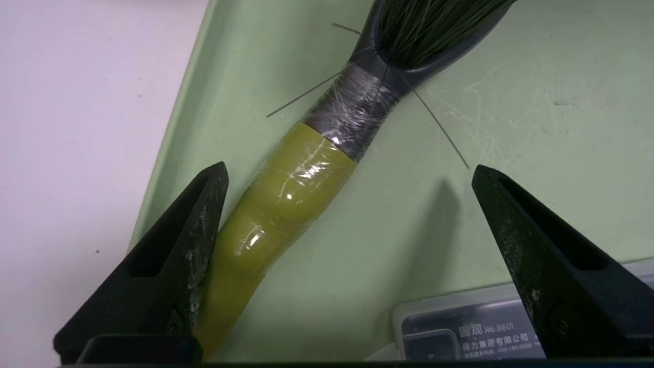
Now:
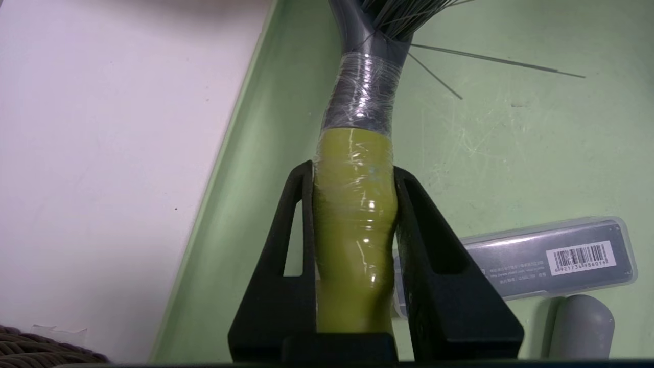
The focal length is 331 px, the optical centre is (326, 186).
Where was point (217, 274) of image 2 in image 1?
hidden
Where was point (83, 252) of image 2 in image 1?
out of view
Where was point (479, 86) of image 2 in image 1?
[512, 77]
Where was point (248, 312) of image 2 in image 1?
on the gripper
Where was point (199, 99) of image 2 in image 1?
[129, 94]
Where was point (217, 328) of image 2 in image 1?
out of view
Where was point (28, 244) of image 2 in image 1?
out of view
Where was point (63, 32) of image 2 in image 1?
out of view
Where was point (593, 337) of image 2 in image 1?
out of view
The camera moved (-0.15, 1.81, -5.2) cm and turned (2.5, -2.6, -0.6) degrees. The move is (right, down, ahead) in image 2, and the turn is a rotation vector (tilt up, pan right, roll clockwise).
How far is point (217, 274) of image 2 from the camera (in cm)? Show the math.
Match in image 1: hidden, so can't triangulate
Depth ~ 18.6 cm
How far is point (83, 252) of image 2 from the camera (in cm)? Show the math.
Match in image 1: out of view, so can't triangulate
Depth ~ 19.1 cm
